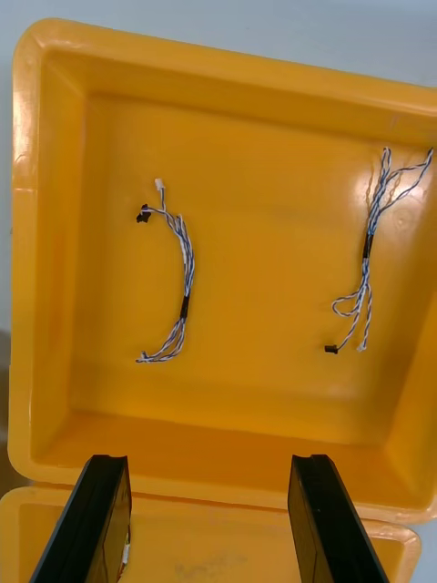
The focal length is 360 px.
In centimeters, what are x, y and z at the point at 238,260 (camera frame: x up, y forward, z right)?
(2.5, 29.2, 2.3)

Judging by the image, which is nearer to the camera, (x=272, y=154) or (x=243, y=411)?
(x=272, y=154)

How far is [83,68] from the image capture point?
0.217m

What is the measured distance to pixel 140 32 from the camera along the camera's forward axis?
25.1 centimetres

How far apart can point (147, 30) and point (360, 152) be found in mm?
178

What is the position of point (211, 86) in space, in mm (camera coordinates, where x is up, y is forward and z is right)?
(124, 218, 1)

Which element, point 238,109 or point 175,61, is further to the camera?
point 238,109

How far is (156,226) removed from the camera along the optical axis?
0.932 feet

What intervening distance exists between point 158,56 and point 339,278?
20.6 cm

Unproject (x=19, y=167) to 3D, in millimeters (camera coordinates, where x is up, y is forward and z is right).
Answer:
(73, 210, -113)

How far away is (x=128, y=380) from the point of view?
1.046 ft

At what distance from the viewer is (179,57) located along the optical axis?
0.198m

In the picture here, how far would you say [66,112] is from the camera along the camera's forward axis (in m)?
0.237

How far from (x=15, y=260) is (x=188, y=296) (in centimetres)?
12.9

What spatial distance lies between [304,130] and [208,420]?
0.846ft

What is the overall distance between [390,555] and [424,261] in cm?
25.4

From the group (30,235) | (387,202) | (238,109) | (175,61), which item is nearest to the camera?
(175,61)

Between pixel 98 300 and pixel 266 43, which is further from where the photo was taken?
pixel 98 300

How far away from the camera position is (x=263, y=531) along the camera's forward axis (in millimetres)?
366

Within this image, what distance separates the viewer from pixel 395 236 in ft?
0.946

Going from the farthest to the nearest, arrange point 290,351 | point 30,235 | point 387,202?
1. point 290,351
2. point 387,202
3. point 30,235

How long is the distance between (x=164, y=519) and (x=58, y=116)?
37.0cm

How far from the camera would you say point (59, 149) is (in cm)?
23.5
